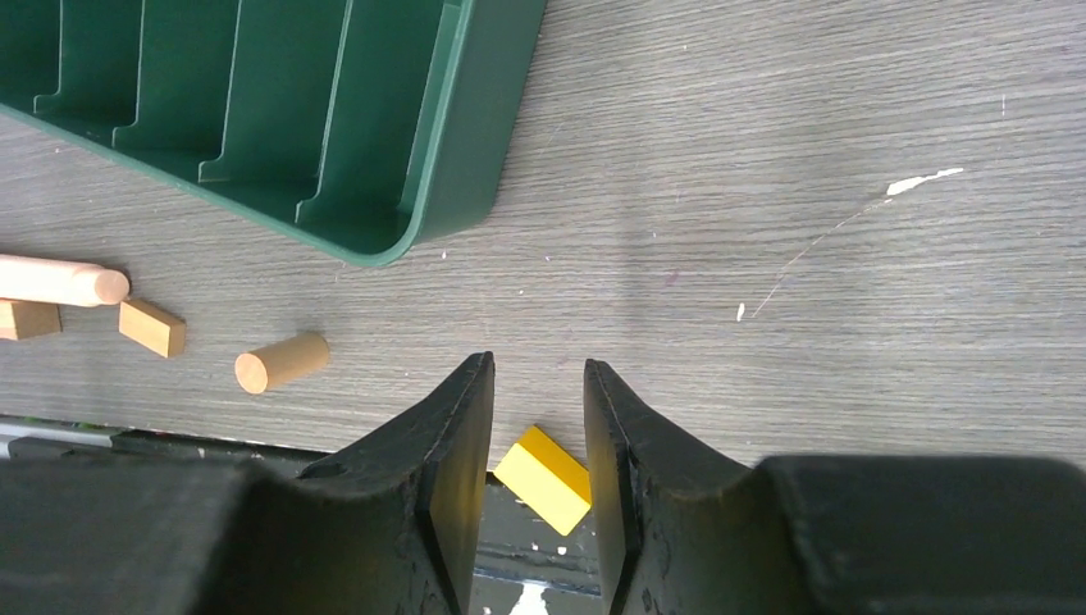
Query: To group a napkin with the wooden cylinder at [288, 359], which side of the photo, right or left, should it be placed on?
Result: left
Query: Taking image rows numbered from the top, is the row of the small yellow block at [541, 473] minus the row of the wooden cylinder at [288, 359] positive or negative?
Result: positive
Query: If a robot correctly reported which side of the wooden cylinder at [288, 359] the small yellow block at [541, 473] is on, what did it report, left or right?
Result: right
